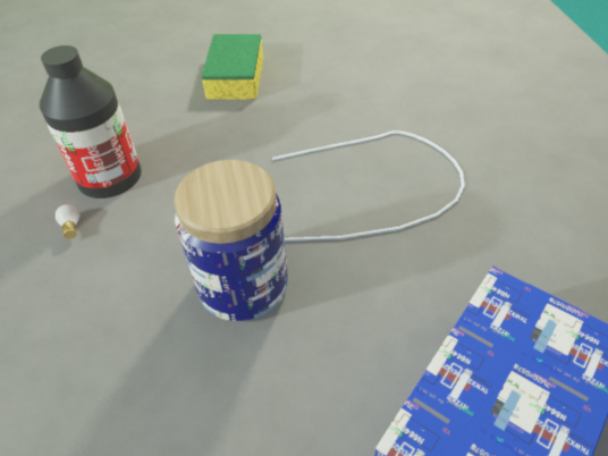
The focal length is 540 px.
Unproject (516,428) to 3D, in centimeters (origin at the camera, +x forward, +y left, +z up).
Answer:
(31.5, -12.3, -11.6)

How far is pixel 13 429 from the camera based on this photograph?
15.46 inches

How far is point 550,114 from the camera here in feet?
1.982

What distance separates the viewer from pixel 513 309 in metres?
0.367

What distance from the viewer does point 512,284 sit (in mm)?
380

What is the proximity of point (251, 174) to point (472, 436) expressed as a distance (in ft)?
0.728

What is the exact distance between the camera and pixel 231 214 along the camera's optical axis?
366 millimetres

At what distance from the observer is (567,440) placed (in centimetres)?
30.9

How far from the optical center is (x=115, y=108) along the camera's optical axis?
493 mm

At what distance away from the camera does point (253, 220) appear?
36.4 cm

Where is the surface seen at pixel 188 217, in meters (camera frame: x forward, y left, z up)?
(0.366, 0.077, 0.007)

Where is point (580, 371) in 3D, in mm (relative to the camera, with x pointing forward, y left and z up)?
(336, -171, -89)

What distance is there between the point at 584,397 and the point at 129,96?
56.0 centimetres

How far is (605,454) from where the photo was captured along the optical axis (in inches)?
14.41

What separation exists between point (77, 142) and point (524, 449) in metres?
0.422

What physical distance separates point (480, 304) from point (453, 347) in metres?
0.040
